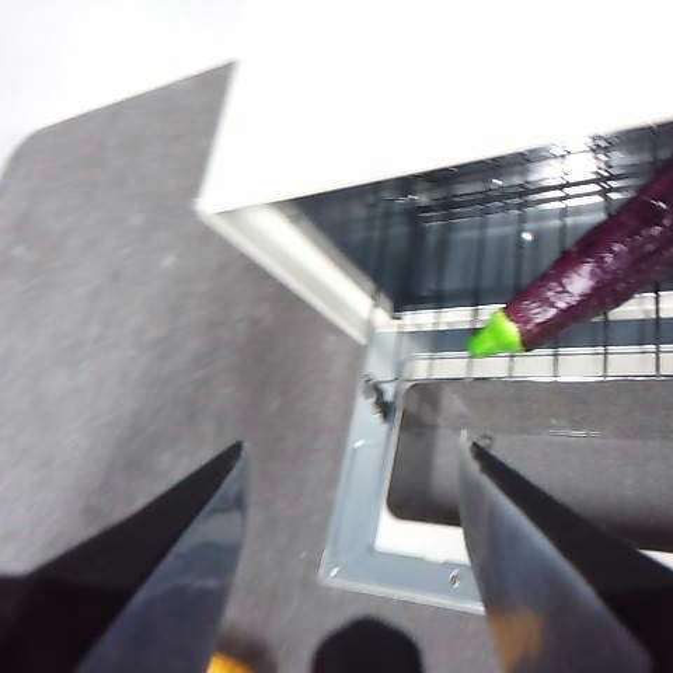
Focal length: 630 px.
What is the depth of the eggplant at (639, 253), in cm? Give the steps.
Actual size ≈ 3.7 cm
Edges: (608, 219), (661, 278)
Apparent size = √((661 - 608)² + (278 - 219)²) = 79 px
Depth = focal length × actual size / apparent size = 630 × 3.7 / 79 = 29.5 cm
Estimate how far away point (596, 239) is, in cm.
29.4
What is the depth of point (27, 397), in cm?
65.5
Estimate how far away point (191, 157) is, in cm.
69.6
